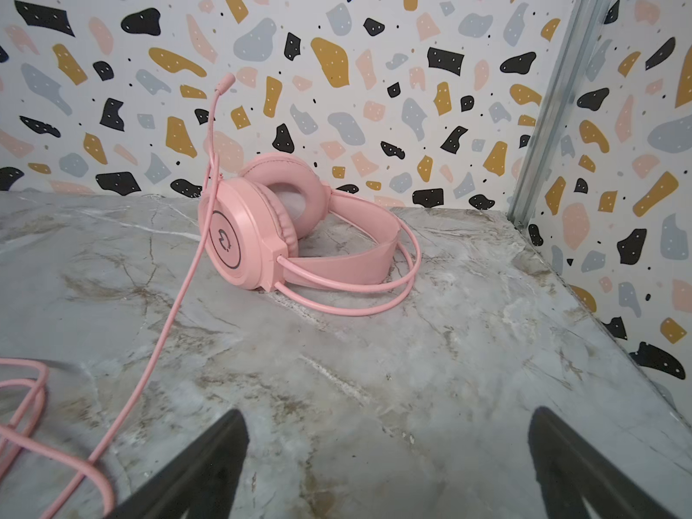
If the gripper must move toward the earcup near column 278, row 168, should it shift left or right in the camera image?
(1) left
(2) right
1
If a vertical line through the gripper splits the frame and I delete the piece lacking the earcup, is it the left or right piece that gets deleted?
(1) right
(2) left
1
